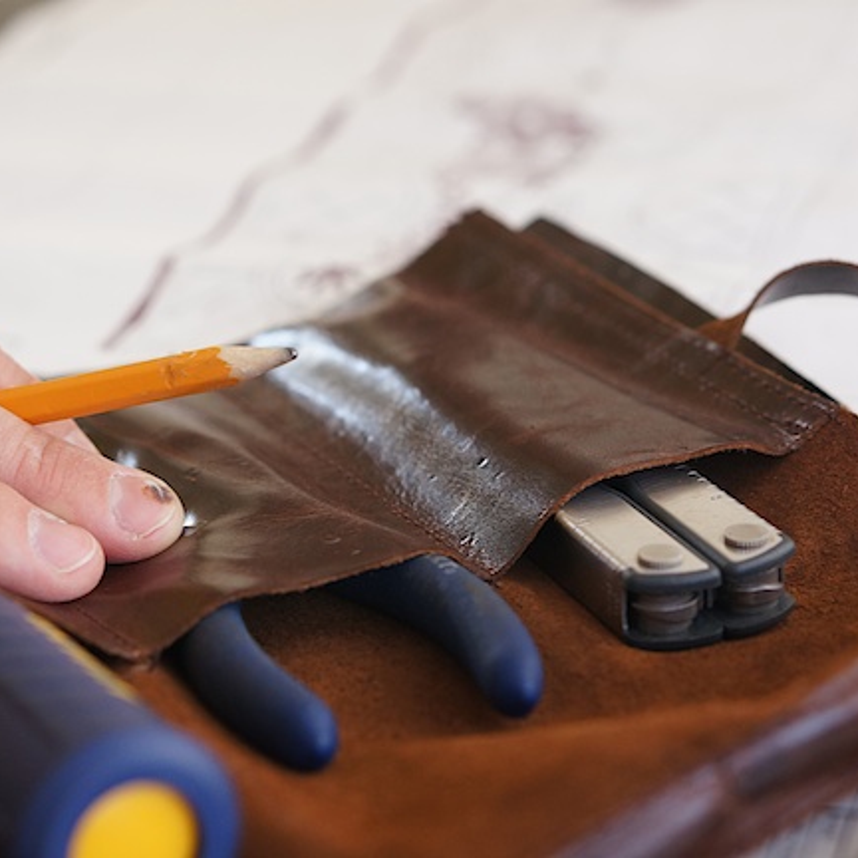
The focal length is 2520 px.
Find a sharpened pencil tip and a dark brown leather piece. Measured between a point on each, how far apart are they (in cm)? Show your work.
Sharpened pencil tip: at (255, 360), depth ≈ 45.7 cm
Dark brown leather piece: at (426, 429), depth ≈ 47.6 cm
Difference across the image ≈ 3.4 cm
Depth difference = 47.6 − 45.7 = 1.9 cm
Total distance = √(difference across the image² + depth difference²) = √(3.4² + 1.9²) = 3.9 cm
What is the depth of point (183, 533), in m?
0.446
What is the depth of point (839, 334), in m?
0.574
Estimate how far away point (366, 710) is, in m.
0.408
